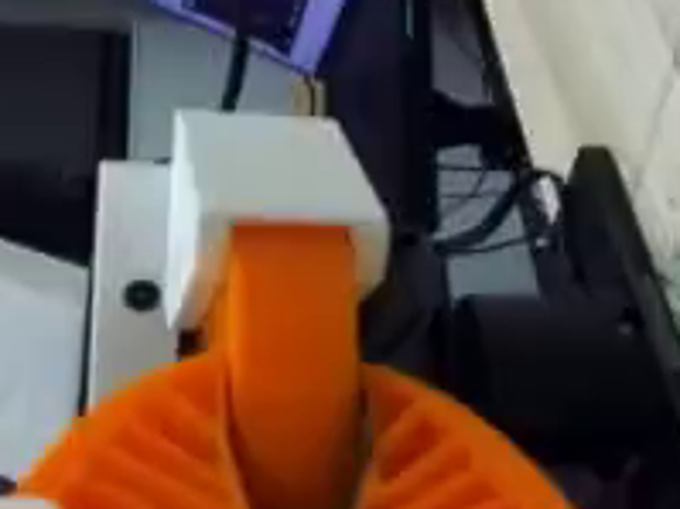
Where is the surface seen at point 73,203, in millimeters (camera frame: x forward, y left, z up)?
(359, 77, 15)

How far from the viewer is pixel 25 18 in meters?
3.21

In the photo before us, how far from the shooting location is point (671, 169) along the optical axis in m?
0.45

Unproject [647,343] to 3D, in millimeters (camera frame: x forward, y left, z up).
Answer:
(435, -105, -31)

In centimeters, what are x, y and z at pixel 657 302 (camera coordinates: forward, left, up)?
(44.4, -11.1, -1.7)

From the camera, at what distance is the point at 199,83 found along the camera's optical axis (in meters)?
3.23

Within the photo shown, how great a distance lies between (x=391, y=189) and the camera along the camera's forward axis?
2.968ft

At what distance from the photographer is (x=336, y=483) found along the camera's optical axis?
15.0 cm

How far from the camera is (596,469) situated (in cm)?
45.1

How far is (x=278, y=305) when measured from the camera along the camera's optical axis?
0.503 feet

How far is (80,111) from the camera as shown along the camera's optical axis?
120.13 inches

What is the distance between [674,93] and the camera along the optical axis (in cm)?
44.5
